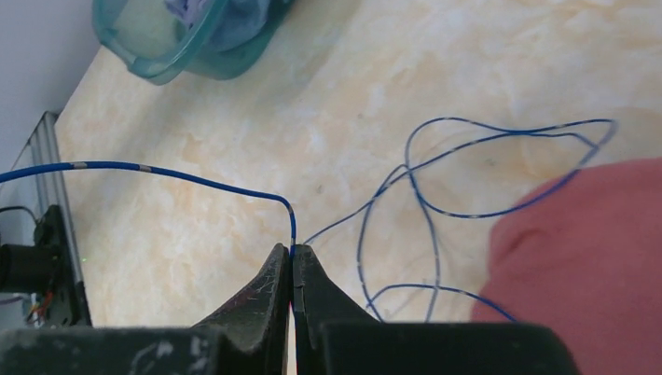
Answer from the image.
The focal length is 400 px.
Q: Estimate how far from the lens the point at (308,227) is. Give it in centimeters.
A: It's about 30.9 cm away.
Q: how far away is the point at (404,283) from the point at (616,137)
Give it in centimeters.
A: It's about 13.8 cm.
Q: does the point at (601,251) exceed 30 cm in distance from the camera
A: no
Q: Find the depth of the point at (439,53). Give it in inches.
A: Close to 10.9 in.
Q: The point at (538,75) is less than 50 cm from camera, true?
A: yes
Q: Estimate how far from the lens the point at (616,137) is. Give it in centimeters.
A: About 21.2 cm from the camera.
